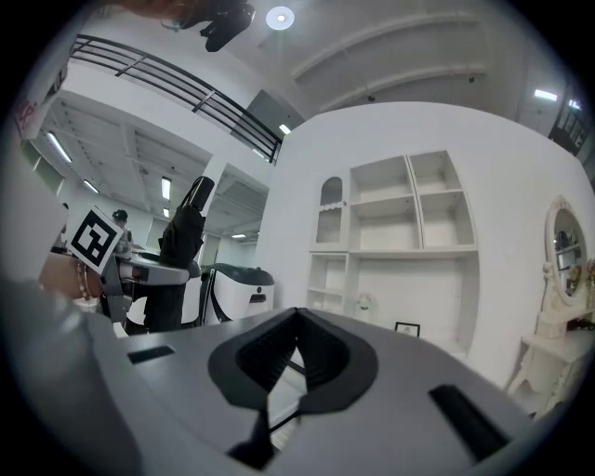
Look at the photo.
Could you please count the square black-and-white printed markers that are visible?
There is one square black-and-white marker.
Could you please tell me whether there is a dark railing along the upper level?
Yes, there is.
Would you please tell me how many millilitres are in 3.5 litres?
There are 3,500 millilitres in 3.5 litres.
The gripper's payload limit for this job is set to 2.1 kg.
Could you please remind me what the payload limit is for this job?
It is 2.1 kg.
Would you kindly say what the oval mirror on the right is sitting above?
The oval mirror is above a white dressing table.
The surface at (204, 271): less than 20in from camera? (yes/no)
No
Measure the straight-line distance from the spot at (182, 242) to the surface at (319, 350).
About 9.6in
